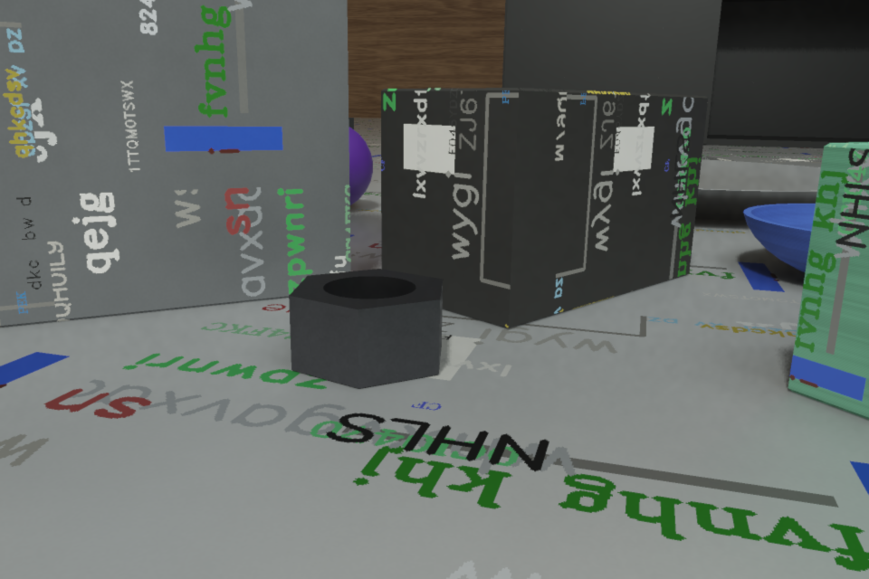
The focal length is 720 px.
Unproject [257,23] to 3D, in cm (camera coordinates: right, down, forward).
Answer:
(-5.7, -8.6, 23.1)

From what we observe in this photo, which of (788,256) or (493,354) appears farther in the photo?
(788,256)

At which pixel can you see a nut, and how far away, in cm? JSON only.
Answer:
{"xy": [367, 327], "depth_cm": 17.3}

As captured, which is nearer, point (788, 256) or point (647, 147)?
point (647, 147)

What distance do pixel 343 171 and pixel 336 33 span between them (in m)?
0.05

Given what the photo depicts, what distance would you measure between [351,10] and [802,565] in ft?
12.32

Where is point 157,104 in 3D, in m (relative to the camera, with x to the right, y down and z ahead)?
(-0.086, -0.058, 0.223)

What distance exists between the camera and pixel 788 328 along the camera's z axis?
23.0 cm

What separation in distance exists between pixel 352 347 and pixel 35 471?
0.07 meters

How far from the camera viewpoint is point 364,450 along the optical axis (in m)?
0.14

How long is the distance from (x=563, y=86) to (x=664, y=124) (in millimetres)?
1261

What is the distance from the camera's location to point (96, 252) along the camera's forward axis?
225mm

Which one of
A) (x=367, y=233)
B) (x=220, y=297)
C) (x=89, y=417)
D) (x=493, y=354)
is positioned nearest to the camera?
(x=89, y=417)

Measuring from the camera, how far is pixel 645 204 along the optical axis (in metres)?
0.27

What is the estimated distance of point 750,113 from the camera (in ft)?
5.32

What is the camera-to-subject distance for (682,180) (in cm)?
28.3

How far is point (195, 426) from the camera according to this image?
154 mm

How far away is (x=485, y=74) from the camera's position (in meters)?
3.44
